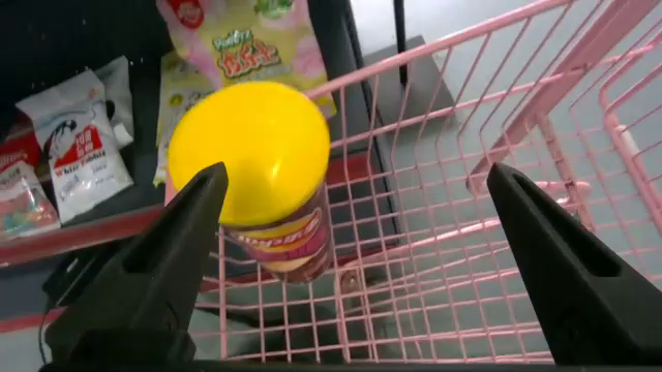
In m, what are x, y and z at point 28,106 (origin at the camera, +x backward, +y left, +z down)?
(-0.551, 0.483, -0.134)

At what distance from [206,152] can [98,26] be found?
585 millimetres

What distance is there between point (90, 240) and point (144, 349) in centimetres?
60.8

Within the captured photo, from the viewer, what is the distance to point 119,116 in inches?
21.74

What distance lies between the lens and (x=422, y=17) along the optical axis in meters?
1.150

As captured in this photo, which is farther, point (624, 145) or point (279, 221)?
point (624, 145)

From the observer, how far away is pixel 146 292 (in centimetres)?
7.2

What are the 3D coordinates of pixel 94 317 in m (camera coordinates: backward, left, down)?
(-0.066, 0.045, 0.025)

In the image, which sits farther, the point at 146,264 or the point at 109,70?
the point at 109,70

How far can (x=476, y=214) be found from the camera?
890mm

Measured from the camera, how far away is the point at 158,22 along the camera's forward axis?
1.819ft

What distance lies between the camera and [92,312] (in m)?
0.067

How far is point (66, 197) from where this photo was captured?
531 millimetres

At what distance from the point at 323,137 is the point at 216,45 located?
0.301m

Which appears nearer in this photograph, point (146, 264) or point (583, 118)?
point (146, 264)

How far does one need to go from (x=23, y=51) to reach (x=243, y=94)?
67.0cm

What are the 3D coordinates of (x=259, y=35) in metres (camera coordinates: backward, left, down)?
(-0.358, 0.072, -0.163)

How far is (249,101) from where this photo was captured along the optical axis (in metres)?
0.137

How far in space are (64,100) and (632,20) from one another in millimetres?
715

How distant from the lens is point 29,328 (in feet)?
3.405

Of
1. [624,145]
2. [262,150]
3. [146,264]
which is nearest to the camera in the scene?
[146,264]

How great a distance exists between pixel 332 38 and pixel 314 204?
45.8cm

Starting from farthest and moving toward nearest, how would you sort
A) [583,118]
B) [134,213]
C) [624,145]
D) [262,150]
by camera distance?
[583,118] > [134,213] > [624,145] > [262,150]
